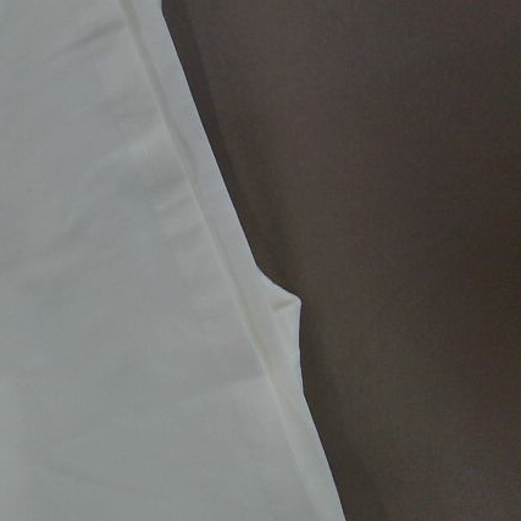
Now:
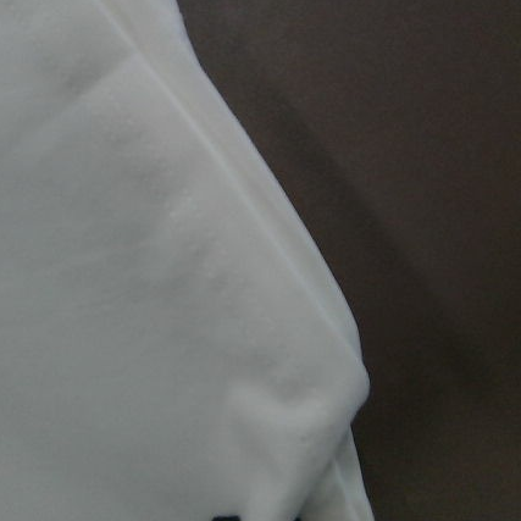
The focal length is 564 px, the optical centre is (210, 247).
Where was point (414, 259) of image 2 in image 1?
out of view
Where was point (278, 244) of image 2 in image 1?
[321, 499]
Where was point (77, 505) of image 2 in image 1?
out of view
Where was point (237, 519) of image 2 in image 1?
out of view
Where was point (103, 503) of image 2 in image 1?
out of view
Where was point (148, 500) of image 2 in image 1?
out of view
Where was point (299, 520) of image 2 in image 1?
out of view
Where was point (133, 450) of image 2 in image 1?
out of view
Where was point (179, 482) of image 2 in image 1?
out of view
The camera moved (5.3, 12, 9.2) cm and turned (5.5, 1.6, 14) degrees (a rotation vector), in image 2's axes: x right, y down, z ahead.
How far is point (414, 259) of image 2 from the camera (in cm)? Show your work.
Same point in image 1: out of view, so can't triangulate
Depth: about 15.2 cm
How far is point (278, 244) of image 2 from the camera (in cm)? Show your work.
Same point in image 1: (321, 499)
Lens distortion: small
Without the rotation = (321, 499) rotated by (-5.5, -1.6, -14) degrees = (376, 530)
Disparity in y = 530 - 244 = 286 px
Pixels from centre = 530 - 247 = 283 px
Depth = (focal length * move down - pixels from centre * move ahead) / disparity = (564 * 12 - 283 * 9.2) / 286 = (6768 - 2603.6) / 286 = 4164.4 / 286 = 14.6 cm
